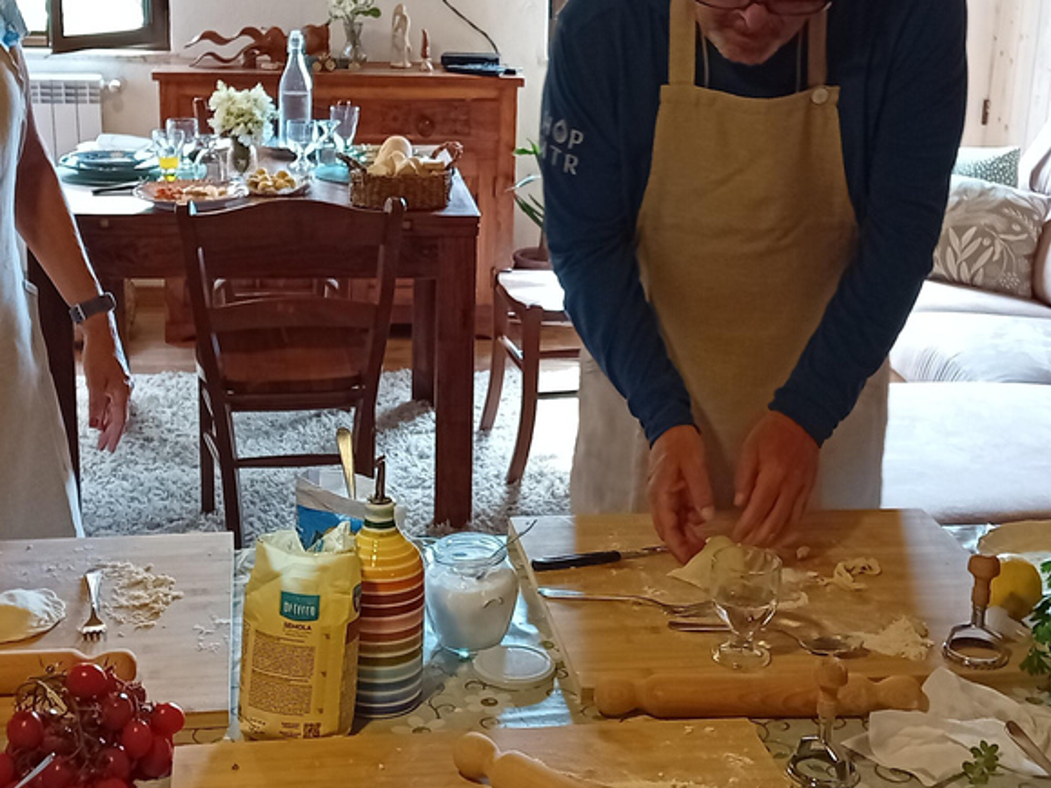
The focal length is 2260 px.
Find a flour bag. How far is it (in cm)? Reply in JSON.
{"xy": [300, 638], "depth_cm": 224.9}
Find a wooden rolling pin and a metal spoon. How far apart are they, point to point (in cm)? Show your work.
Wooden rolling pin: pixel (748, 696), depth ≈ 240.0 cm
Metal spoon: pixel (790, 630), depth ≈ 258.2 cm
Gap across the image ≈ 7.6 cm
Depth gap = 258.2 − 240.0 = 18.2 cm
Distance = √(gap across the image² + depth gap²) = √(7.6² + 18.2²) = 19.7 cm
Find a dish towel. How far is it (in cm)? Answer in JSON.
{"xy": [968, 728], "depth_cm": 238.4}
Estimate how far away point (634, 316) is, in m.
2.945
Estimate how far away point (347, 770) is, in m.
2.230
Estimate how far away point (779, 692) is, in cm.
240.6
